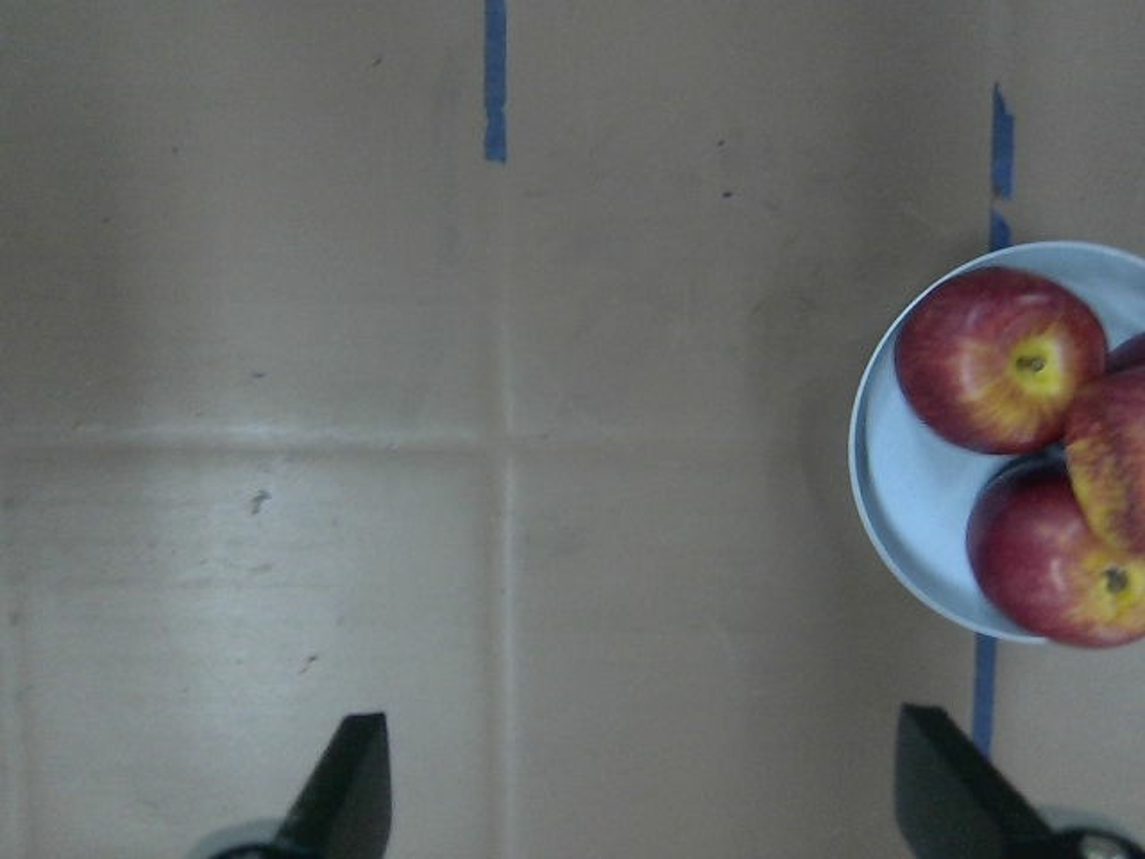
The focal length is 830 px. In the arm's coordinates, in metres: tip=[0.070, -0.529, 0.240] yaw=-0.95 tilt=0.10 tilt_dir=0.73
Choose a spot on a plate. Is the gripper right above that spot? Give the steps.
Plate: at (916, 484)
Spot straight below the gripper: (612, 549)
Gap right in the picture ≈ 0.141 m
Gap up in the picture ≈ 0.029 m
Picture right, in the arm's axes = (cos(yaw), sin(yaw)) = (cos(-0.95), sin(-0.95)) = (0.582, -0.813)
Picture up, in the arm's axes = (-sin(yaw), cos(yaw)) = (0.813, 0.582)
Move = gap right × picture right + gap up × picture up = 0.141 × (0.582, -0.813) + 0.029 × (0.813, 0.582) = (0.106, -0.098) m
Goal = tip + move = (0.070, -0.529) + (0.106, -0.098) = (0.176, -0.627) m
Distance to move = √(0.106² + (-0.098)²) = 0.144 m
Lined up (within 0.02 m)? 0.144 ≥ 0.02, so no
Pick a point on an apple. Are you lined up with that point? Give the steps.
Apple: at (995, 349)
Spot straight below the gripper: (612, 549)
Gap right in the picture ≈ 0.147 m
Gap up in the picture ≈ 0.085 m
Picture right, in the arm's axes = (cos(yaw), sin(yaw)) = (cos(-0.95), sin(-0.95)) = (0.582, -0.813)
Picture up, in the arm's axes = (-sin(yaw), cos(yaw)) = (0.813, 0.582)
Move = gap right × picture right + gap up × picture up = 0.147 × (0.582, -0.813) + 0.085 × (0.813, 0.582) = (0.155, -0.070) m
Goal = tip + move = (0.070, -0.529) + (0.155, -0.070) = (0.225, -0.599) m
Distance to move = √(0.155² + (-0.070)²) = 0.170 m
Lined up (within 0.02 m)? 0.170 ≥ 0.02, so no
